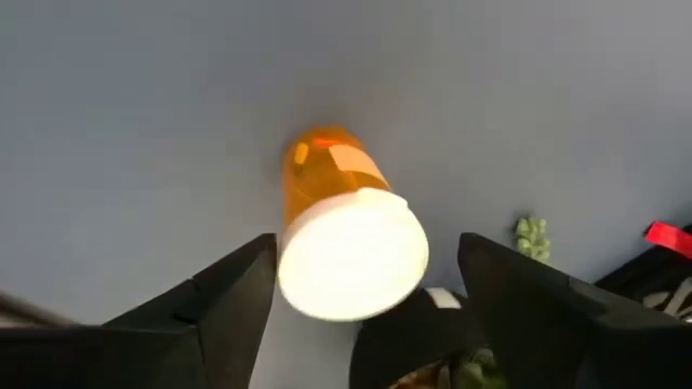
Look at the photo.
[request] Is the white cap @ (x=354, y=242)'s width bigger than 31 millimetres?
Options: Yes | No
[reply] Yes
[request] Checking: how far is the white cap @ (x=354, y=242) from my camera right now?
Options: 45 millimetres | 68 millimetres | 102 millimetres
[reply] 102 millimetres
